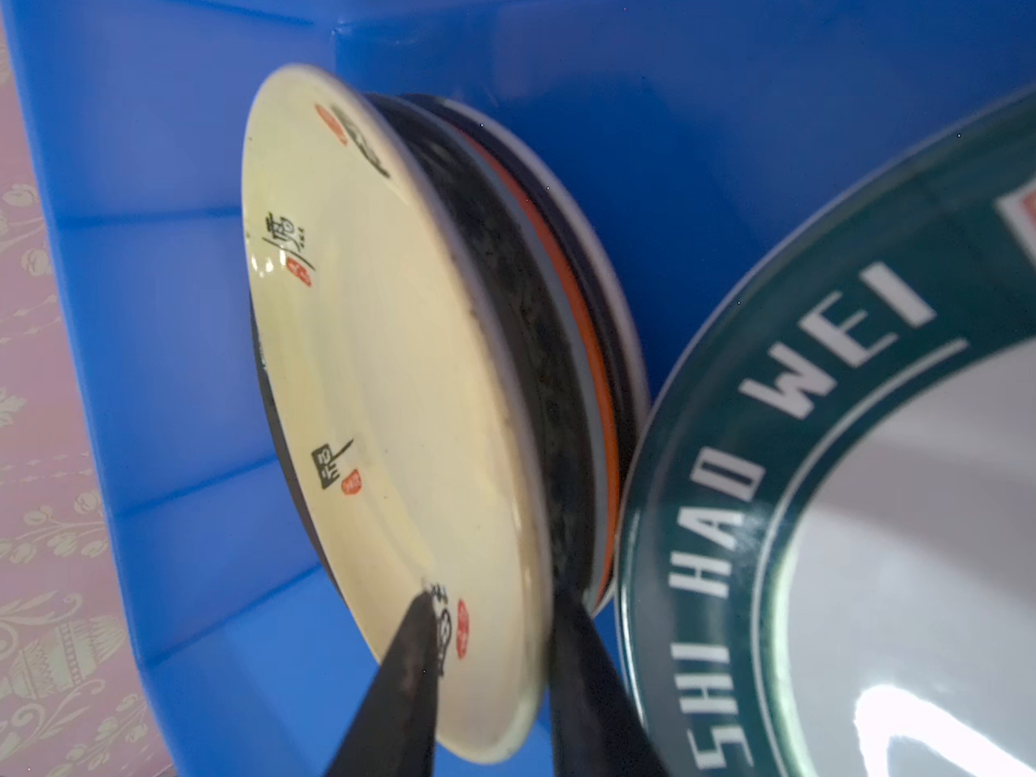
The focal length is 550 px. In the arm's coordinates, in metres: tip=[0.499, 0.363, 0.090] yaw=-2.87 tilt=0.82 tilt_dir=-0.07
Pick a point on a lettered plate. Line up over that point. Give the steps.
Lettered plate: pixel (943, 596)
Where the gripper would land: (483, 624)
Error right in the picture ~ 0.056 m
Error up in the picture ~ 0.010 m
Picture right, in the arm's axes = (cos(yaw), sin(yaw)) = (cos(-2.87), sin(-2.87)) = (-0.963, -0.268)
Picture up, in the arm's axes = (-sin(yaw), cos(yaw)) = (0.268, -0.963)
Move = error right * picture right + error up * picture up = 0.056 * (-0.963, -0.268) + 0.010 * (0.268, -0.963) = (-0.051, -0.025) m
Target = tip + move = (0.499, 0.363) + (-0.051, -0.025) = (0.448, 0.338) m
Distance to move = sqrt((-0.051)**2 + (-0.025)**2) = 0.057 m
Lined up already (within 0.02 m)? 0.057 >= 0.02, so no
